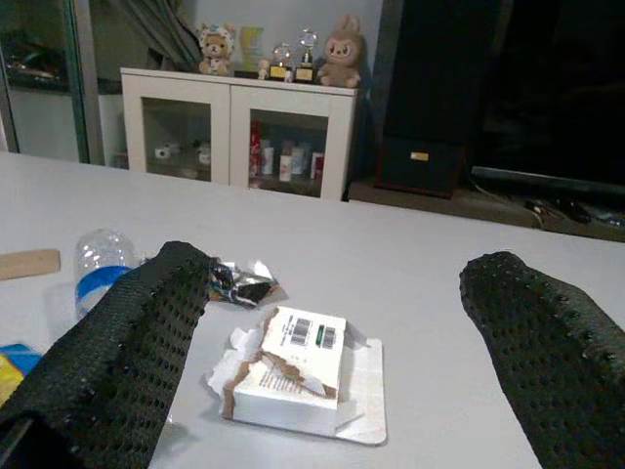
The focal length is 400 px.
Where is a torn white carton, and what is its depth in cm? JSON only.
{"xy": [303, 371], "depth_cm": 25.2}
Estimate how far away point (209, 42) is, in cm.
128.2
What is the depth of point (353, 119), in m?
1.092
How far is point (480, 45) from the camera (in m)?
0.932
